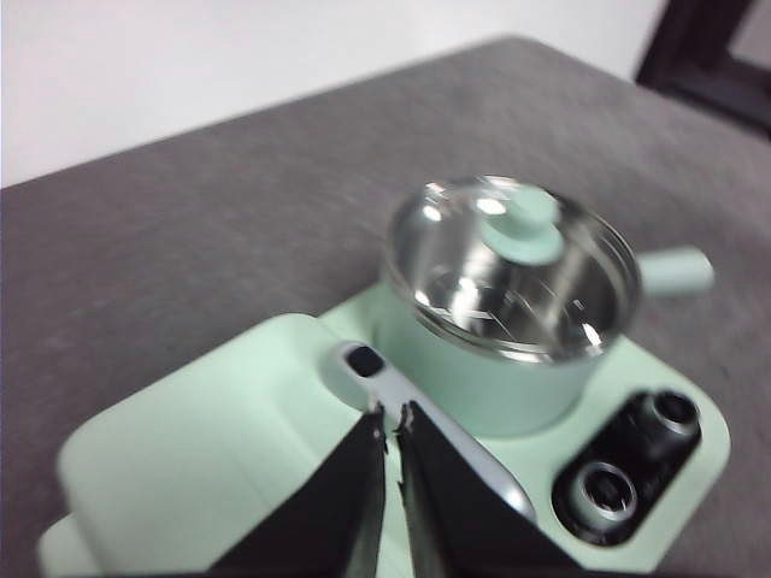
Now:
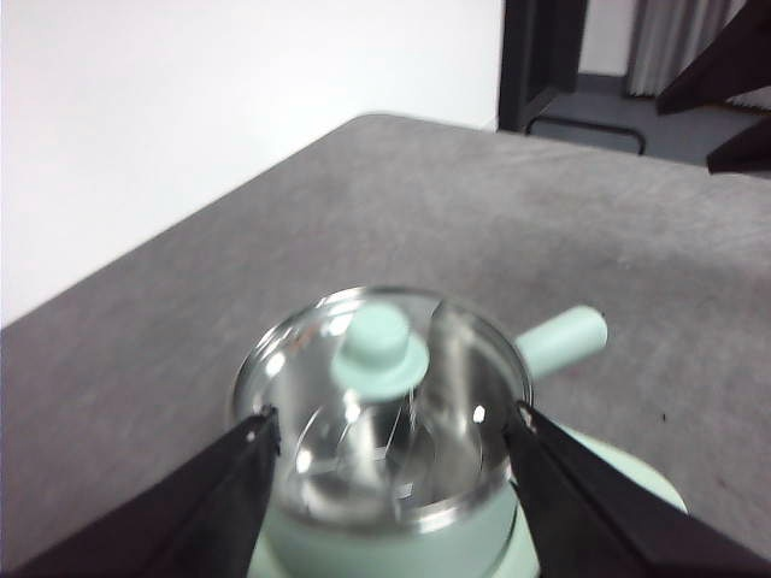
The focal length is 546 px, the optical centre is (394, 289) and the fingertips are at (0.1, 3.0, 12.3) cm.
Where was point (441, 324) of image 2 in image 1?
[569, 230]
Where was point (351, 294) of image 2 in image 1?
[505, 180]
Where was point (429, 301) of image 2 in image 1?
[563, 207]
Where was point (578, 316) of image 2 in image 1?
[689, 253]
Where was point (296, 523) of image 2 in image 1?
[426, 320]
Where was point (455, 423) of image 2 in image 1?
[548, 314]
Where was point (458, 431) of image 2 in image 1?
[548, 321]
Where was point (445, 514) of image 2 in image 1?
[538, 355]
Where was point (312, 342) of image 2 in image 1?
[459, 209]
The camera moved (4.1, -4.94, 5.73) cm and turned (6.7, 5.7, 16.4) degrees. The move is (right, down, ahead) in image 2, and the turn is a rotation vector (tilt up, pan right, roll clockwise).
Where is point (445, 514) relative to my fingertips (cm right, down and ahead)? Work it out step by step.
In image 1: (538, 355)
Lens distortion: small
With the camera's turn undone = (538, 355) rotated by (-6.7, -5.7, -16.4) degrees = (505, 382)
Shift in y = 382 - 514 = -132 px
Pixels from centre = 382 - 289 = 93 px
Depth = (focal length * move down - pixels from centre * move ahead) / shift = (546 * (-4.94) - 93 * 5.73) / (-132) = (-2697.24 - 532.89) / (-132) = -3230.13 / (-132) = 24.5 cm
Right of the camera = (x - centre x) * depth / focal length = (445 - 394) * 24.5 / 546 = 2.3 cm
Down from the camera = (y - centre y) * depth / focal length = (514 - 289) * 24.5 / 546 = 10.1 cm
From the fingertips = (right, down, depth) - fingertips = (2.3, 10.1, 24.5) - (0.1, 3.0, 12.3) = (2.2, 7.1, 12.2) cm
Between the fingers? no
